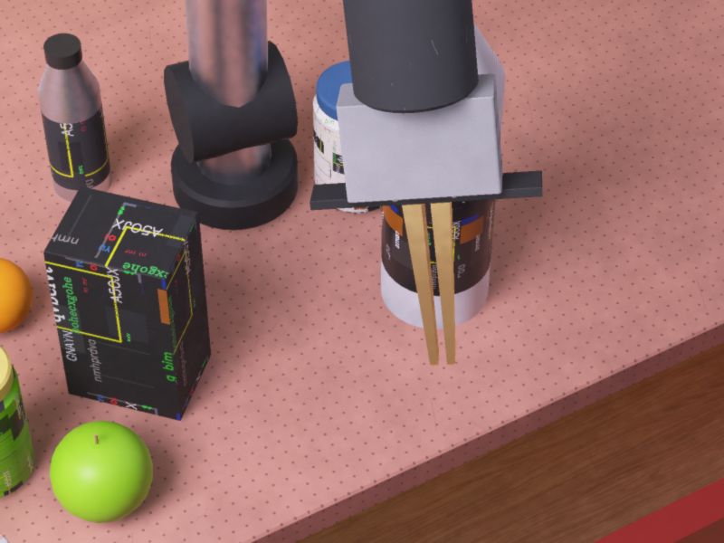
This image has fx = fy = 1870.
Prompt: I want to know how far the box at x=129, y=301 is from the camera. Round it. Tell me briefly.
Response: About 4 feet.

Prompt: What's the range from the camera to the bottle at x=72, y=119? Round it. Tell me briefly.
Response: About 5 feet.

Prompt: In terms of distance from the camera, does the spot at x=52, y=449 exceed the spot at x=457, y=31? (yes/no)
Response: Yes

Prompt: Tell me how far into the scene the spot at x=72, y=71 sits, measured from the camera. Round it. Tell me briefly.
Response: Somewhere near 5 feet.

Prompt: Camera-to-spot at x=322, y=453 range? Round it. Tell me briefly.
Response: 5 feet from the camera.

